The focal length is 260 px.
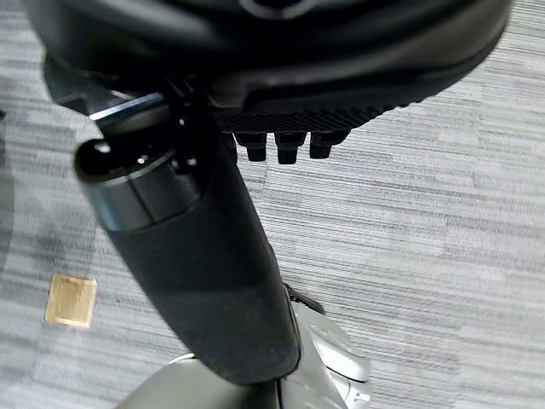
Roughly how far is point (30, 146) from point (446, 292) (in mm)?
1133

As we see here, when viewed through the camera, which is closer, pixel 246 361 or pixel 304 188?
pixel 246 361

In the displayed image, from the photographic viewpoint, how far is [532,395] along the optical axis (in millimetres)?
545

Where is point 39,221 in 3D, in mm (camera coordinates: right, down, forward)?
(-607, 26, 668)

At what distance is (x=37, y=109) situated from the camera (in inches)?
28.47

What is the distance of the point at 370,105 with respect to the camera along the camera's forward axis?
0.208 feet

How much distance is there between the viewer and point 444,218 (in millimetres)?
596

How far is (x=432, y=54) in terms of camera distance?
0.163 ft

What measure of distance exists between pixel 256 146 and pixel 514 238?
28.41 inches

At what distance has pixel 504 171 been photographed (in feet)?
1.957

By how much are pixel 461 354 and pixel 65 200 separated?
1031 millimetres

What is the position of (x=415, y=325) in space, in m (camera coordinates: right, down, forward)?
(0.325, 0.260, 0.579)

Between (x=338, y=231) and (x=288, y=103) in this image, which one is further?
(x=338, y=231)

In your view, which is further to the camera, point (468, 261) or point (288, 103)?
point (468, 261)

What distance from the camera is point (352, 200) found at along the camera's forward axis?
62.5 cm

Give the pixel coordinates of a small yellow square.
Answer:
(72, 300)

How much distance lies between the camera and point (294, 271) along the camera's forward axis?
2.023 feet

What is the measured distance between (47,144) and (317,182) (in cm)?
74.1
